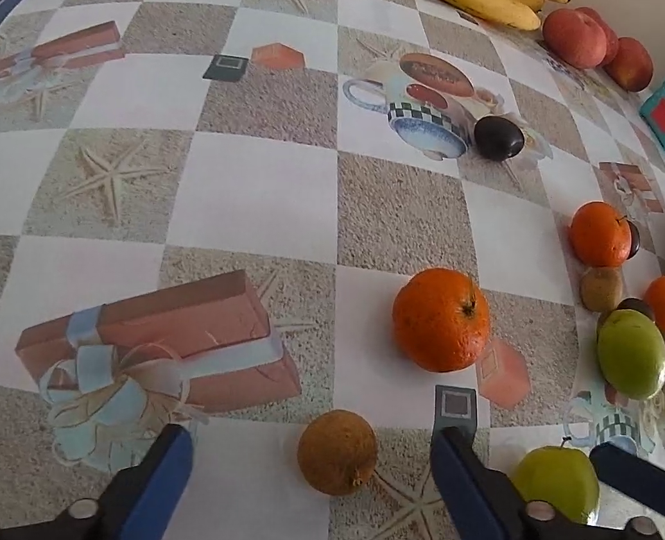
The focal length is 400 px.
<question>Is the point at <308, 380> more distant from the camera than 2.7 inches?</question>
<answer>yes</answer>
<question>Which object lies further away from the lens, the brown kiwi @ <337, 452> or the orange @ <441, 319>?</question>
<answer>the orange</answer>
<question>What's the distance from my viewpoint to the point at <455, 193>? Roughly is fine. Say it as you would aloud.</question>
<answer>seven inches</answer>
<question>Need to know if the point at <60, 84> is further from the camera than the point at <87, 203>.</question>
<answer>yes</answer>
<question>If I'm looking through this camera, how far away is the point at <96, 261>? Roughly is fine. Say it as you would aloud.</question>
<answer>five inches</answer>
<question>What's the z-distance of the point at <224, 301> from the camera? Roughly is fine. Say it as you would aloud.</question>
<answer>five inches</answer>
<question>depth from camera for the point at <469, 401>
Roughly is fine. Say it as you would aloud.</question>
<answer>six inches</answer>
